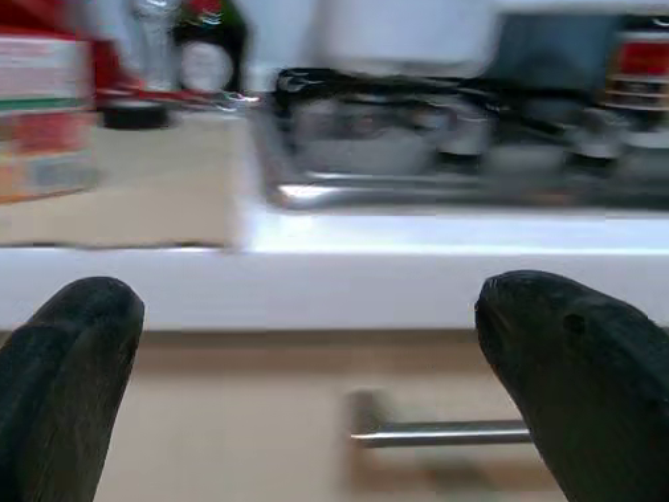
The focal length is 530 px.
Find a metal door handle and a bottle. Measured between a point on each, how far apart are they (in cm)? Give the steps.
Metal door handle: pixel (376, 429), depth ≈ 24.6 cm
Bottle: pixel (208, 32), depth ≈ 59.7 cm
Gap in the image plane ≈ 34.9 cm
Depth gap = 59.7 - 24.6 = 35.1 cm
Distance = sqrt(gap in the image plane^2 + depth gap^2) = sqrt(34.9^2 + 35.1^2) = 49.5 cm
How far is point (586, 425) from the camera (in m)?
0.072
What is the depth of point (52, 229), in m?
0.216
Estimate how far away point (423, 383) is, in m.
0.250
